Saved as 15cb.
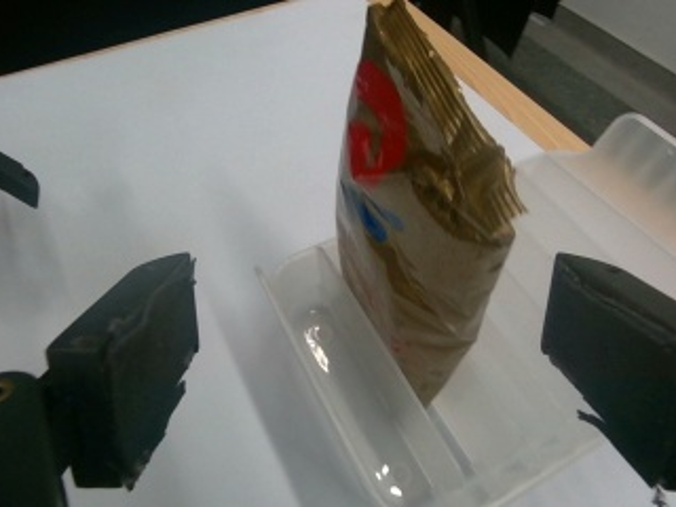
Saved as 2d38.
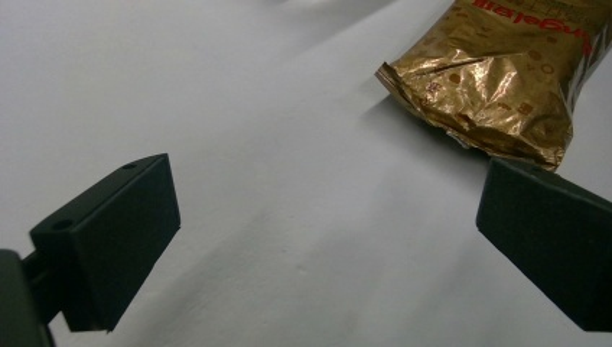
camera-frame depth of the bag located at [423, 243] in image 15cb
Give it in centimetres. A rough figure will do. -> 14
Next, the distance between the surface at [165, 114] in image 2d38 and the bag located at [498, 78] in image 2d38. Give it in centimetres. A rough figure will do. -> 16
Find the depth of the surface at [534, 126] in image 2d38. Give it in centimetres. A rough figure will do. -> 13
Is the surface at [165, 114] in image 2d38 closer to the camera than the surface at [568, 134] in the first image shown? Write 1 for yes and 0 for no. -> 1
